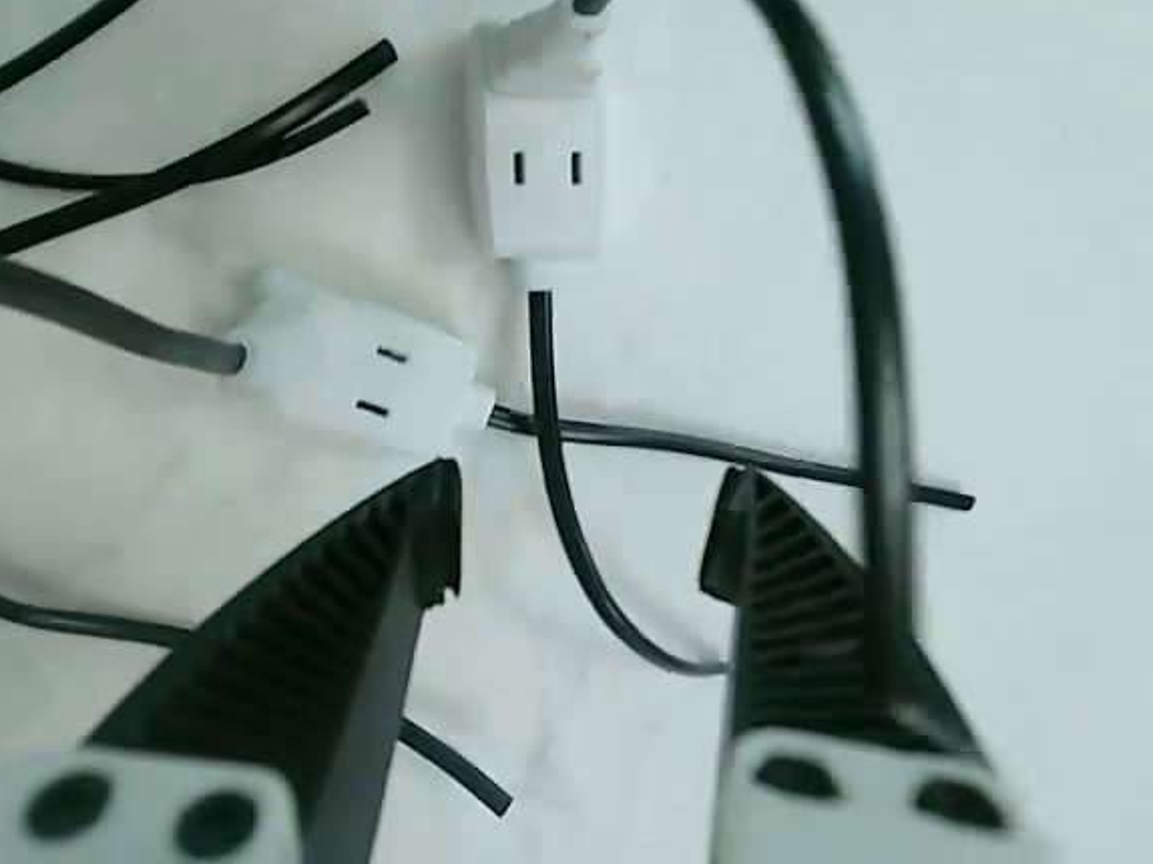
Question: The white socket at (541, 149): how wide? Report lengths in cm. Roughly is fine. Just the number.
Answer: 3

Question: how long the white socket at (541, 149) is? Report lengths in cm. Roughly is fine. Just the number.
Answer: 6

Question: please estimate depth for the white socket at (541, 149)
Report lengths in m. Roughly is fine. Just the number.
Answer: 0.19

